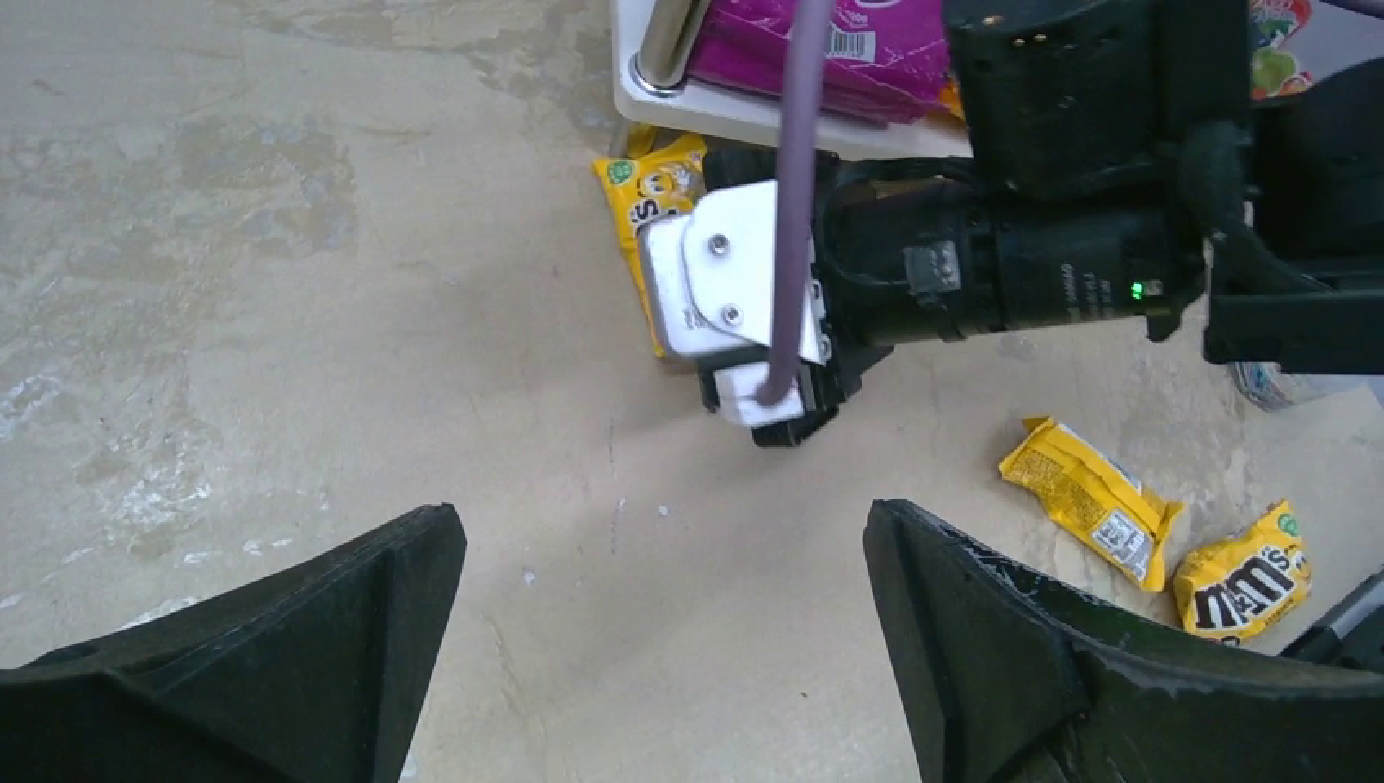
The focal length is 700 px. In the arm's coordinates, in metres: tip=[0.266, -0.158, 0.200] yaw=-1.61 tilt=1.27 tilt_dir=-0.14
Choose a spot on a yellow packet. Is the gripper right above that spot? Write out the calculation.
Yellow packet: pixel (1107, 509)
Spot straight below the gripper: (550, 616)
Offset right in the picture ~ 0.316 m
Offset up in the picture ~ 0.069 m
Picture right, in the arm's axes = (cos(yaw), sin(yaw)) = (cos(-1.61), sin(-1.61)) = (-0.039, -0.999)
Picture up, in the arm's axes = (-sin(yaw), cos(yaw)) = (0.999, -0.039)
Move = offset right * picture right + offset up * picture up = 0.316 * (-0.039, -0.999) + 0.069 * (0.999, -0.039) = (0.057, -0.318) m
New position = tip + move = (0.266, -0.158) + (0.057, -0.318) = (0.323, -0.476) m
Distance to move = sqrt(0.057**2 + (-0.318)**2) = 0.323 m
Lined up (within 0.02 m)? 0.323 >= 0.02, so no
